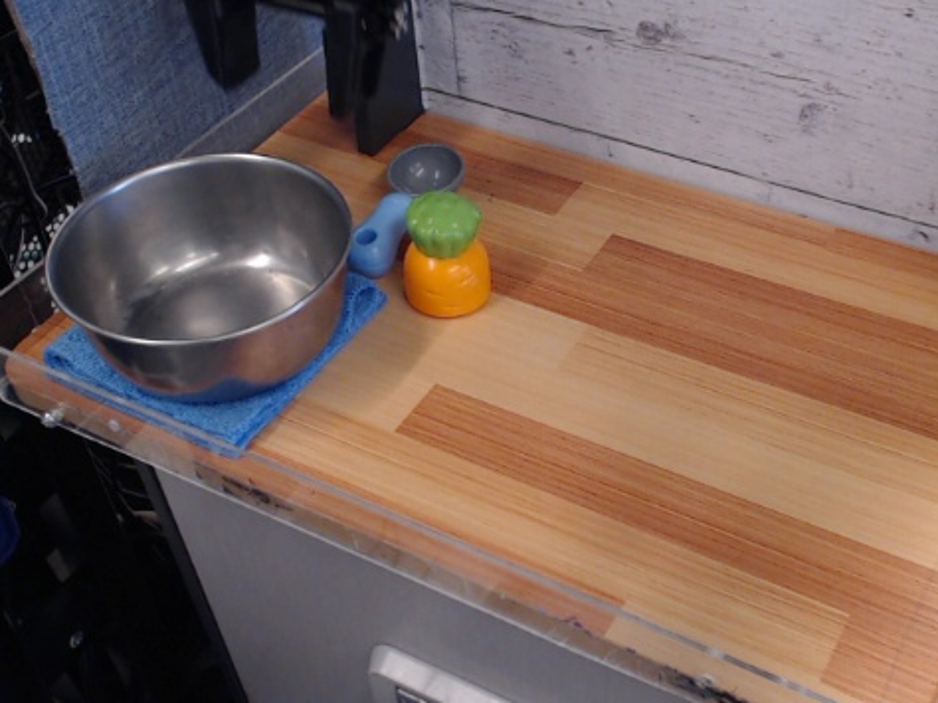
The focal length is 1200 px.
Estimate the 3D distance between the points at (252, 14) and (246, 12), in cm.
0.5
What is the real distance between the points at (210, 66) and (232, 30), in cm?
1.7
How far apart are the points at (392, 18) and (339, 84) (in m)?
0.035
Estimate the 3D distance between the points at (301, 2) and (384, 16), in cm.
3.7
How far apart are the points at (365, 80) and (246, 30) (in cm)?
5.6
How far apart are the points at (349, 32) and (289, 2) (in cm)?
3.3
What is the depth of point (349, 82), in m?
0.474
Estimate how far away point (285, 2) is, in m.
0.473
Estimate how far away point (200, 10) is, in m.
0.479
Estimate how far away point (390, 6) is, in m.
0.460
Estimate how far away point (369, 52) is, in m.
0.490
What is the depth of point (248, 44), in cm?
50.7
